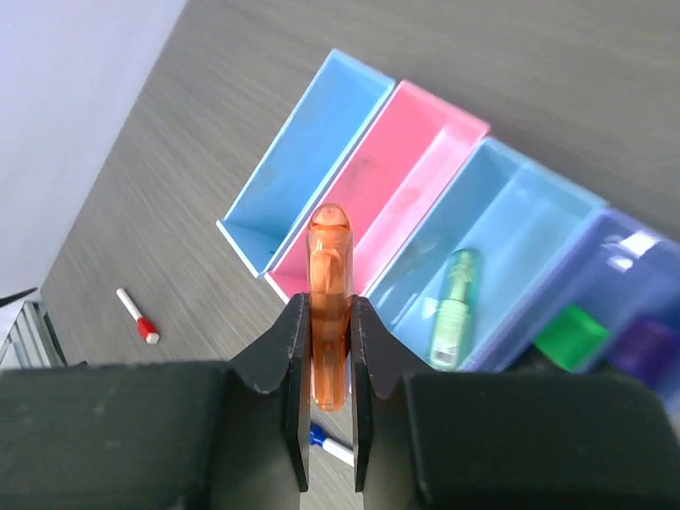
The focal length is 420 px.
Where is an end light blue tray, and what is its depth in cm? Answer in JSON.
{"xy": [345, 95], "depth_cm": 33.9}
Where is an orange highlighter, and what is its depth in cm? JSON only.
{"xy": [329, 231], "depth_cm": 11.8}
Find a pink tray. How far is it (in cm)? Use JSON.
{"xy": [421, 138], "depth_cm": 31.5}
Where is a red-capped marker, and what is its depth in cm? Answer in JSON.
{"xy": [147, 329], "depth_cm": 48.3}
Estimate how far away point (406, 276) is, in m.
0.28
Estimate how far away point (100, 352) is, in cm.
55.0
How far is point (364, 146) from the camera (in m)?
0.28
